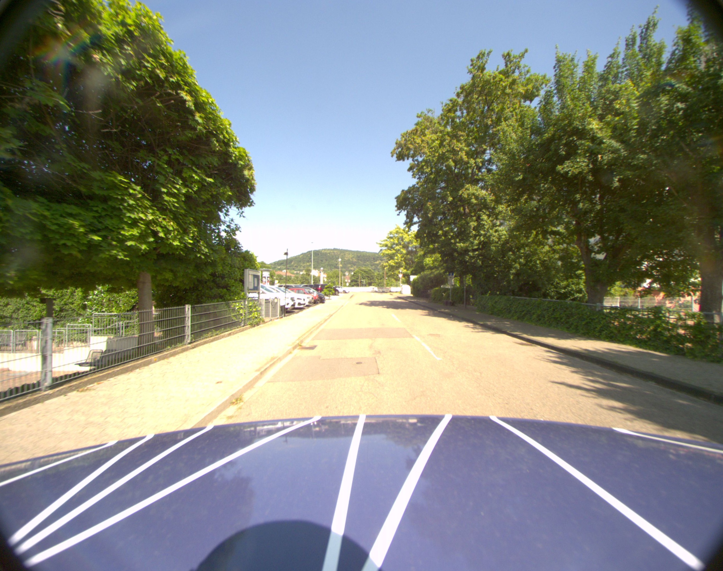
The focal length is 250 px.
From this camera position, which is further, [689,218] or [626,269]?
[626,269]

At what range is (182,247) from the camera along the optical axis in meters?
5.21

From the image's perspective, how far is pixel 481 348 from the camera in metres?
9.08

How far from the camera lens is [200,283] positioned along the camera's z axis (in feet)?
20.8

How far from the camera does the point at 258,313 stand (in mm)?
9406

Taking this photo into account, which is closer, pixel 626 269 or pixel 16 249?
pixel 16 249

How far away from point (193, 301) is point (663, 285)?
15049 millimetres

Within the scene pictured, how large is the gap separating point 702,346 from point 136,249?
10.9 meters

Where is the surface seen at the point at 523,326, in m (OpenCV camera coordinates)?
(6.82, 1.63, 10.81)

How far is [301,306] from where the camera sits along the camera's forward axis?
52.8 feet

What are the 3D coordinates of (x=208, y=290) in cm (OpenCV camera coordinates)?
(-473, 6, 779)

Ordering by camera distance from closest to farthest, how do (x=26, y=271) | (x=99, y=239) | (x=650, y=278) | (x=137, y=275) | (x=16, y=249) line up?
(x=16, y=249) → (x=26, y=271) → (x=99, y=239) → (x=137, y=275) → (x=650, y=278)

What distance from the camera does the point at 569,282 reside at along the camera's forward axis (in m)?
8.82

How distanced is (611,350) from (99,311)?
65.5ft

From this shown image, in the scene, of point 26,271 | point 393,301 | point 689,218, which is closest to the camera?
point 26,271

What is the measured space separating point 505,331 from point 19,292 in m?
13.9

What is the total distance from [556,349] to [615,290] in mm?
2546

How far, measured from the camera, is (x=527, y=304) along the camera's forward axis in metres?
15.1

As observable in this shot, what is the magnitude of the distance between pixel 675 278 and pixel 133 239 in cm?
1411

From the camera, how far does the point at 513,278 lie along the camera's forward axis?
14338mm

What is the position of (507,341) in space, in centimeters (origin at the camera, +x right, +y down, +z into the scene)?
(542, 200, 950)

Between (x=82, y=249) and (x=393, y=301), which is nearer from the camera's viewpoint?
(x=82, y=249)

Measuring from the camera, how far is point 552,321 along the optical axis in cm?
921
